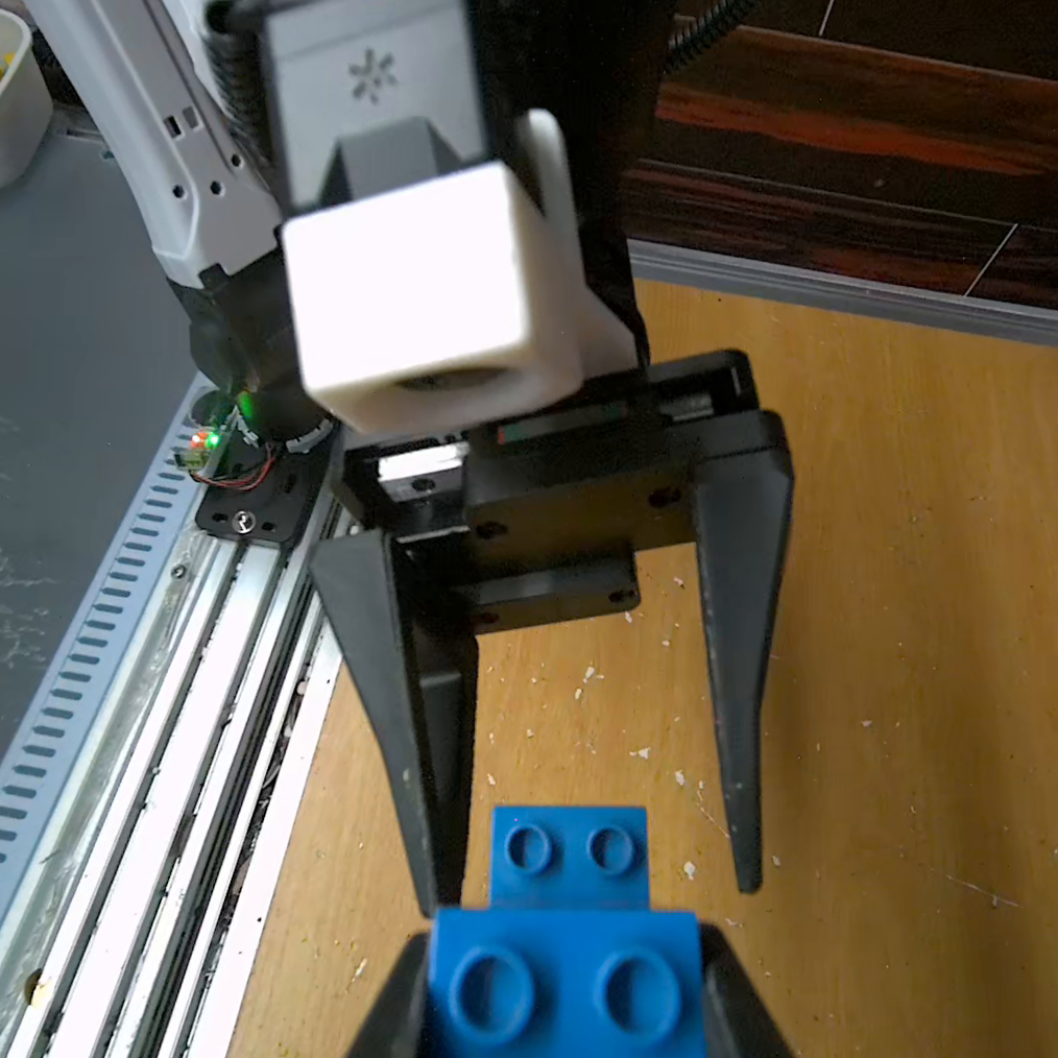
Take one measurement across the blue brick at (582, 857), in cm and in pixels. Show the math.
Physical size ≈ 2.2 cm
Edge pixels: (492, 856), (647, 858)
Size in pixels = √((647 - 492)² + (858 - 856)²) = 155 px
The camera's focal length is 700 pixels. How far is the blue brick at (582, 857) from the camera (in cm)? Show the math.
Depth = focal length × physical size / size in pixels = 700 × 2.2 / 155 = 9.9 cm
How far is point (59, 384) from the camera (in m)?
0.533
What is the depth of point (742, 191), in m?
0.647
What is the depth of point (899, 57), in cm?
53.8
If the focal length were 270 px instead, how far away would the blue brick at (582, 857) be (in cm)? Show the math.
Depth = focal length × physical size / size in pixels = 270 × 2.2 / 155 = 3.8 cm
